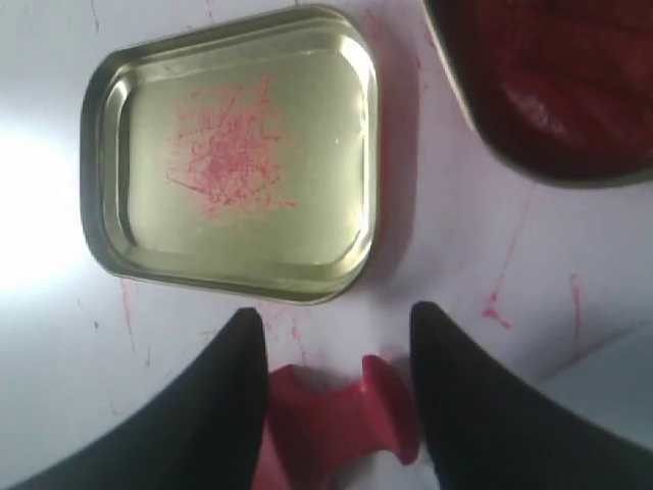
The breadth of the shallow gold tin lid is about 9.4 cm.
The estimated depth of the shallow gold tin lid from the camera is 18.4 cm.
